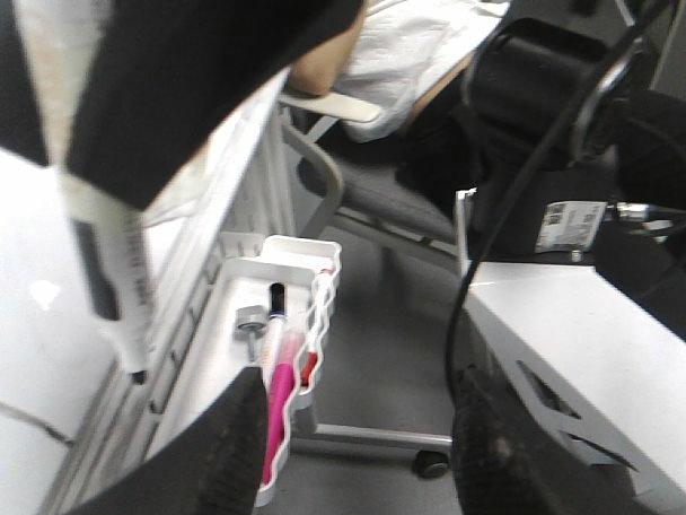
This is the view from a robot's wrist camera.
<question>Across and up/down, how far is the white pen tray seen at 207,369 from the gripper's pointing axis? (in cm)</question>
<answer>left by 11.9 cm, down by 17.5 cm</answer>
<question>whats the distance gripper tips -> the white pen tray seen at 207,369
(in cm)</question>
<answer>35.7 cm</answer>
